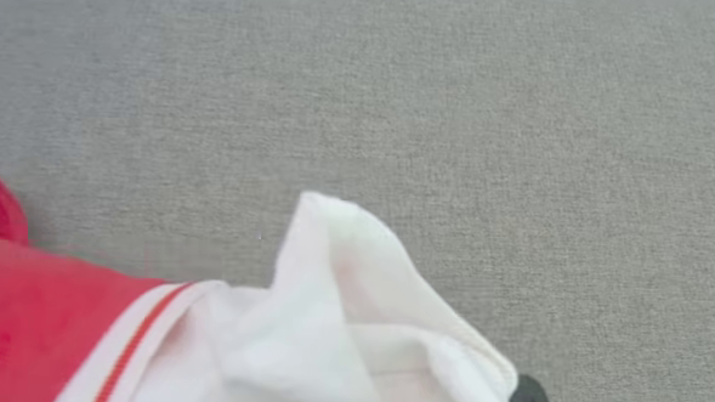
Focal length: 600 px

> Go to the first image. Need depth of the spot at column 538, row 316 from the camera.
22.8 cm.
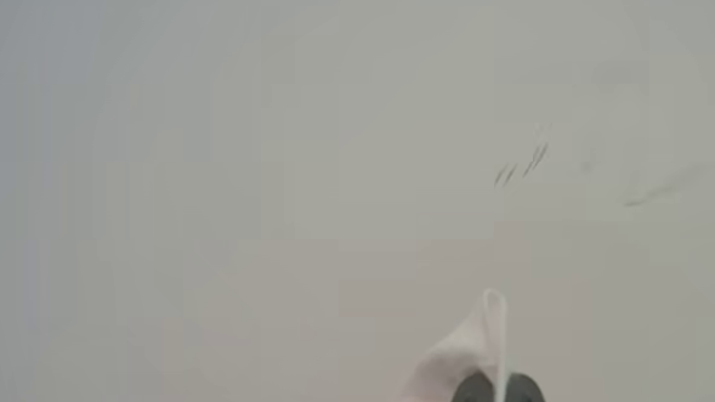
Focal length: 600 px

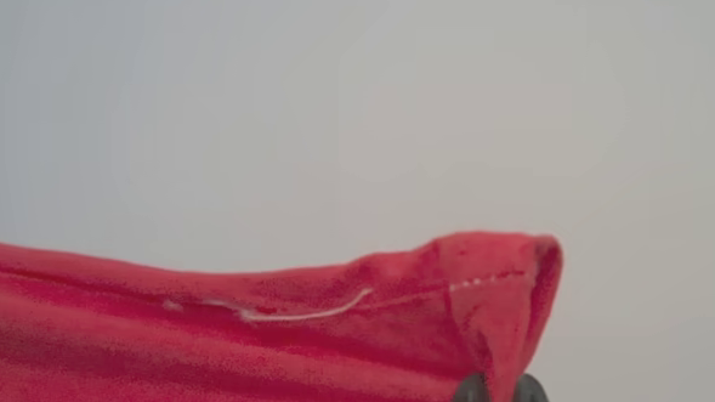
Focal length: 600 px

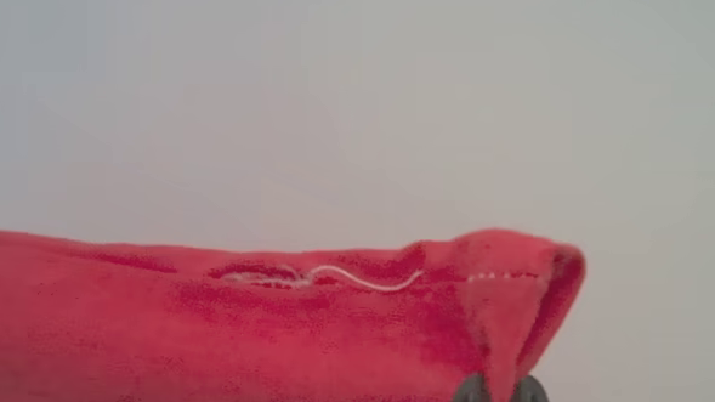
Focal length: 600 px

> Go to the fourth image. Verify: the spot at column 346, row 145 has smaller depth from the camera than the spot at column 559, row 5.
No.
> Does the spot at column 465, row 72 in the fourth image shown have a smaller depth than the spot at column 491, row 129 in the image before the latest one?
Yes.
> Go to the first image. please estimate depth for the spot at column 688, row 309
23.2 cm.
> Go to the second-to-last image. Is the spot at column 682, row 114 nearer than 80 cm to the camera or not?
Yes.
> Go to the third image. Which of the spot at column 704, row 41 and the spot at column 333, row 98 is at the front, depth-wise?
The spot at column 704, row 41.
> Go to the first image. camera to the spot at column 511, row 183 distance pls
26.8 cm.
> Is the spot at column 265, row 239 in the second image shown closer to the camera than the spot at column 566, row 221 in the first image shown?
No.
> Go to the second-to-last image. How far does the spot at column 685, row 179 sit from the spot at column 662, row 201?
2.1 cm.
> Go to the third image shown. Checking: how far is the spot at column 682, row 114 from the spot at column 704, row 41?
4.5 cm.
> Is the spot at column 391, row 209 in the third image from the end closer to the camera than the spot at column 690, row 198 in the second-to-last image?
No.
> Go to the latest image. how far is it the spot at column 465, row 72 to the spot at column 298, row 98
7.6 cm.
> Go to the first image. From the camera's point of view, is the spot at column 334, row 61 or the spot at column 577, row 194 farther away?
The spot at column 334, row 61.
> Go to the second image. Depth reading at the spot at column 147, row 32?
53.9 cm.
